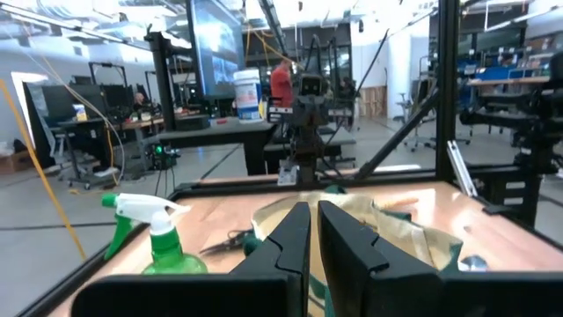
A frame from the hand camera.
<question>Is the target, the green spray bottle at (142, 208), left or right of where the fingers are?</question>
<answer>left</answer>
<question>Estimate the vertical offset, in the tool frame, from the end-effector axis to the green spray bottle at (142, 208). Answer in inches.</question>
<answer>down: 3.7</answer>
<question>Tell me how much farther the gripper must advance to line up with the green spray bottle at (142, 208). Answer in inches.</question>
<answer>6.6</answer>
